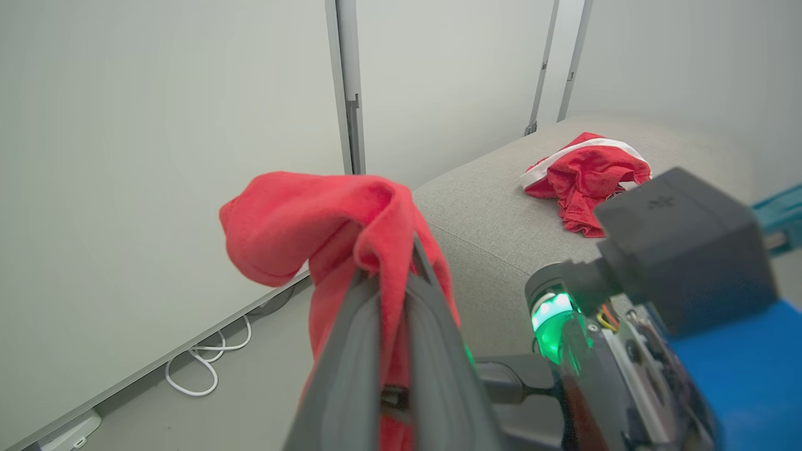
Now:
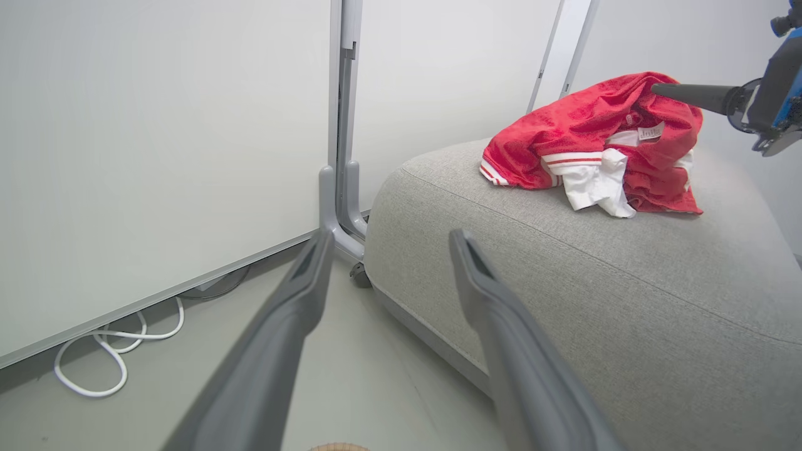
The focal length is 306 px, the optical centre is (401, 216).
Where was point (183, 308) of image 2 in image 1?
[249, 323]
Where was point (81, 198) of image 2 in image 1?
[173, 259]
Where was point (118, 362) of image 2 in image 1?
[209, 369]
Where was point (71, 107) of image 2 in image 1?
[158, 199]
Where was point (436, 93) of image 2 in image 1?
[437, 113]
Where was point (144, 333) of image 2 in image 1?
[224, 346]
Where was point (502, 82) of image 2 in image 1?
[503, 85]
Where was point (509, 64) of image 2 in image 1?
[508, 67]
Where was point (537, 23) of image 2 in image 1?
[534, 20]
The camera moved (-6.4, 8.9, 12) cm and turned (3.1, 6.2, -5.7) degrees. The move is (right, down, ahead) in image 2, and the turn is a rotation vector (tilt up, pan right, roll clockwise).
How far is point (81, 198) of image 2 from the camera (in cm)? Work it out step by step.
Match in image 1: (173, 259)
Lens distortion: too large to triangulate
Depth ≈ 39.9 cm
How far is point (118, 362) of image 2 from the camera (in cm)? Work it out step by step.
Match in image 1: (209, 369)
Lens distortion: too large to triangulate
Depth ≈ 48.7 cm
